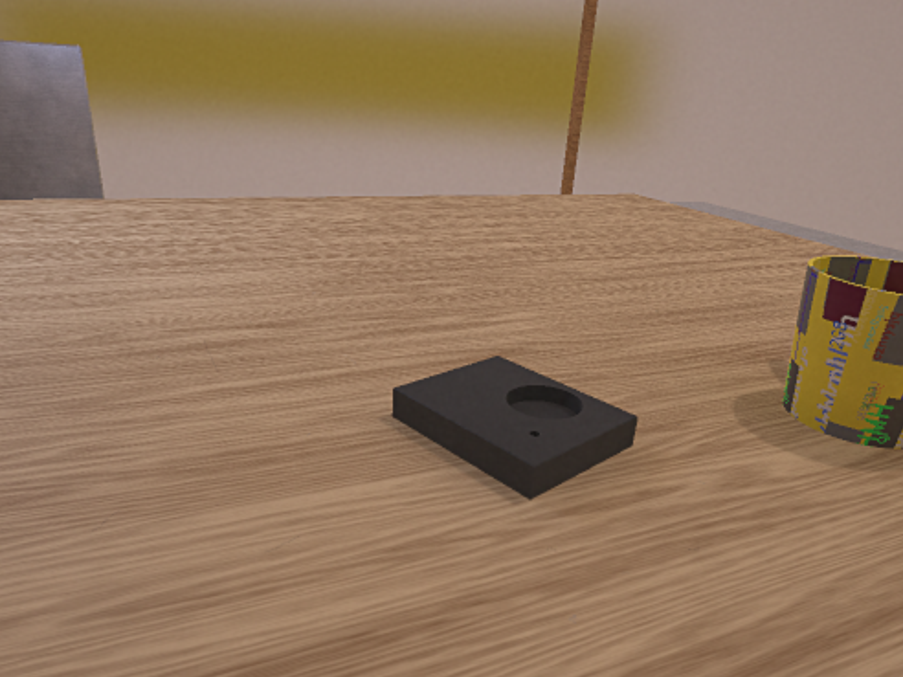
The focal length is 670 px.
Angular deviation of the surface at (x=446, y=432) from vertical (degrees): 1
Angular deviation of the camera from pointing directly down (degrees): 69
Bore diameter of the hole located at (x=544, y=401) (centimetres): 3.5
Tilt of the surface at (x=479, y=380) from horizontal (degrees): 0
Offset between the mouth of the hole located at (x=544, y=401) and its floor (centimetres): 0.8
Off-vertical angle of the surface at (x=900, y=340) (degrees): 5
